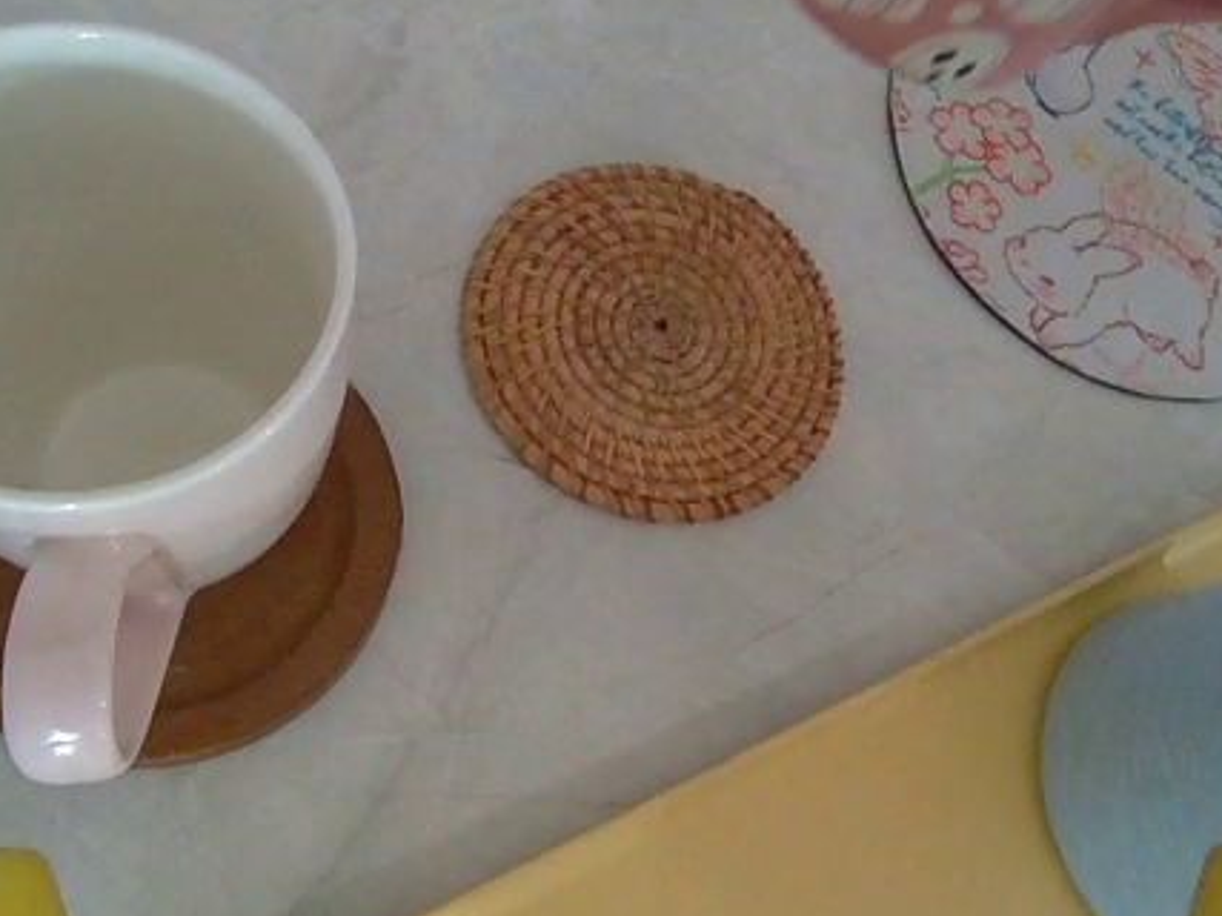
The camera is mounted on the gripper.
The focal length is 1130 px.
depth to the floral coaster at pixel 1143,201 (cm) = 36.8
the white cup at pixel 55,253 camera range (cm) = 20.9
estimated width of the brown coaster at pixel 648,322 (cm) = 10.6
